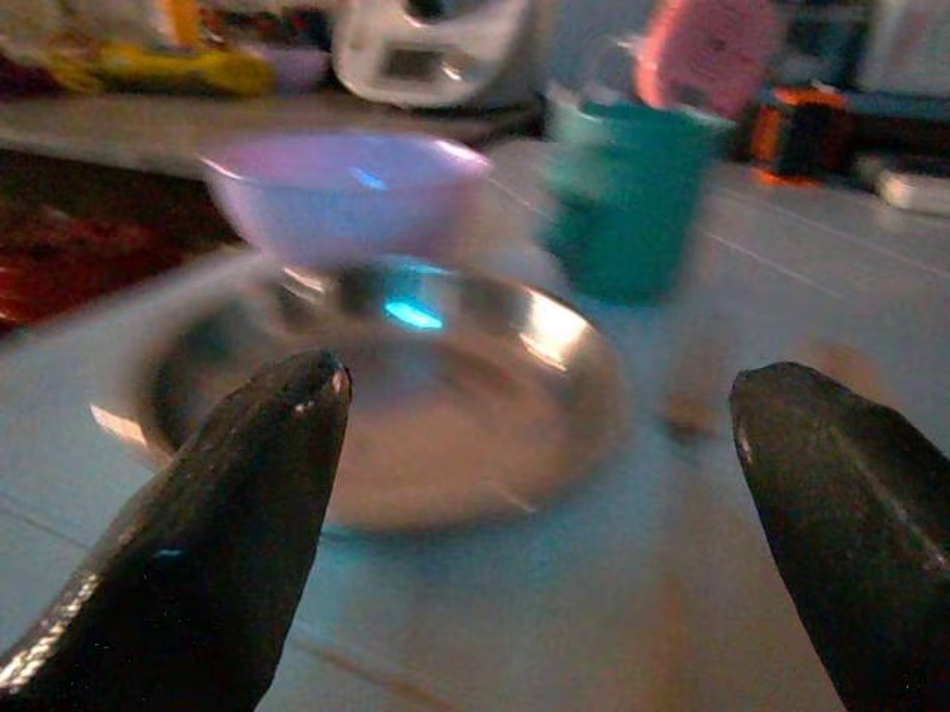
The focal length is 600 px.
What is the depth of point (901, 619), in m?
0.062
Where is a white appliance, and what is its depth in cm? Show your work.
Pixel: (404, 52)
Edges: (334, 54), (539, 54)
Apparent size = 539 - 334 = 205 px
Actual size ≈ 29.7 cm
Depth = focal length * actual size / apparent size = 600 * 29.7 / 205 = 86.9 cm
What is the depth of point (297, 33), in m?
1.111
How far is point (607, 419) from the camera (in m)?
0.186
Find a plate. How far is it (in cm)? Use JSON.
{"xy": [490, 392], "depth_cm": 22.4}
